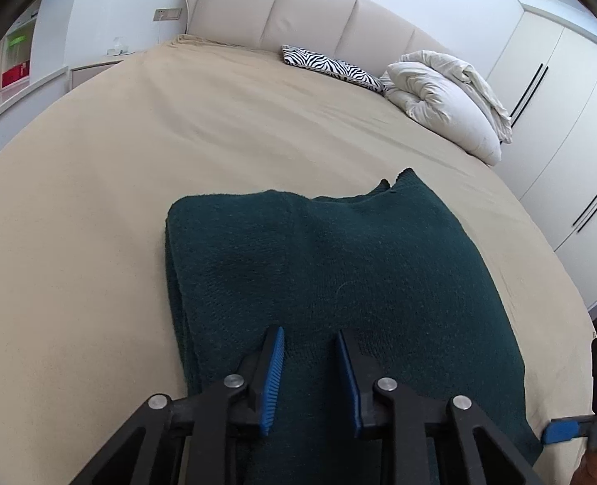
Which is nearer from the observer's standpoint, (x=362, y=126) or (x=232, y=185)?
(x=232, y=185)

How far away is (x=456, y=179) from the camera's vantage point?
0.55 meters

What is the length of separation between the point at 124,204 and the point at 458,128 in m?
1.21

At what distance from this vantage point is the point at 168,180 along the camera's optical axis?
200mm

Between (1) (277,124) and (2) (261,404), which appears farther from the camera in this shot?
(1) (277,124)

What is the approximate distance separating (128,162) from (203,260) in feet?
0.53

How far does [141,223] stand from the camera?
16.1cm

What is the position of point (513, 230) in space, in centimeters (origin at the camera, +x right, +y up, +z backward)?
(58.3, 5.1, -51.2)

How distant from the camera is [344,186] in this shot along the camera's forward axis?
291 millimetres

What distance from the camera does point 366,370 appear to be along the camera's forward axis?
82mm

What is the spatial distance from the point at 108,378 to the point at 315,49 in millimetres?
1785

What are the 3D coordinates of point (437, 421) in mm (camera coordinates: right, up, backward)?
(42, -53, -54)

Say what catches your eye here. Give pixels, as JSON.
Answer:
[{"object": "folded green sweater", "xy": [347, 281]}, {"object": "headboard", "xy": [305, 19]}, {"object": "folded green garment", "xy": [327, 272]}]

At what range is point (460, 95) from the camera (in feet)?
2.75

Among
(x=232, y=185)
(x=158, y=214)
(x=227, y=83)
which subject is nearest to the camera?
(x=158, y=214)

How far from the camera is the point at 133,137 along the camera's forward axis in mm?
233

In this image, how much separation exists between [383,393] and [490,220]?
587mm

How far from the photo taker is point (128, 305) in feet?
0.39
